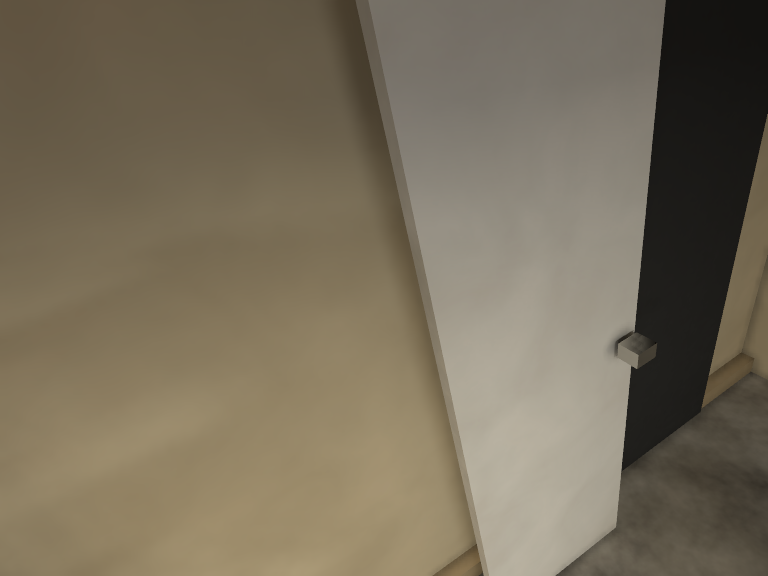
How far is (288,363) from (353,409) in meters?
0.25

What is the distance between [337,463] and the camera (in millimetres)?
1226

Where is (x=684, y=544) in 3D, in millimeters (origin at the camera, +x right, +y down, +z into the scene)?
(1143, 976, 1681)

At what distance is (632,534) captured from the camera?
175.0 cm

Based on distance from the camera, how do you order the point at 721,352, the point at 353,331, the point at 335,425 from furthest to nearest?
the point at 721,352
the point at 335,425
the point at 353,331

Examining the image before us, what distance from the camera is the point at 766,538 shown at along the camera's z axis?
1638 millimetres

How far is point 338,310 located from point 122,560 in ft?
2.52

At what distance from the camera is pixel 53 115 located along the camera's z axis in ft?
2.16

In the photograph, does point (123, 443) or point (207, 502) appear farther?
point (207, 502)

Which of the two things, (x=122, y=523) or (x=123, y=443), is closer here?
(x=123, y=443)

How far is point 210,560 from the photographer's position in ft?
3.78

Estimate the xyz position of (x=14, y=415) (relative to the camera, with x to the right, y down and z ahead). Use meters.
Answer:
(-0.668, 0.230, 0.798)

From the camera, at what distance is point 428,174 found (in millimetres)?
738

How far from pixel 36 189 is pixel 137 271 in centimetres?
19.1

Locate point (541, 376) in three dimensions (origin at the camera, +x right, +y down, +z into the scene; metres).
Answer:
(0.400, 0.225, 1.122)

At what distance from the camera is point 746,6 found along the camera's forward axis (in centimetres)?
114.9

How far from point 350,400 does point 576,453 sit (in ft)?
2.47

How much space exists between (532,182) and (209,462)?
0.94 metres

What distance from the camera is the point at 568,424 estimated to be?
1281 mm

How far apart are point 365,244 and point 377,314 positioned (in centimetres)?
18.9

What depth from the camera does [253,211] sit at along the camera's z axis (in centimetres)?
84.9

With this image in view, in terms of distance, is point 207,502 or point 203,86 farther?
point 207,502

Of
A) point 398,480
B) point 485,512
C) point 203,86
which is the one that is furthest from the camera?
point 398,480
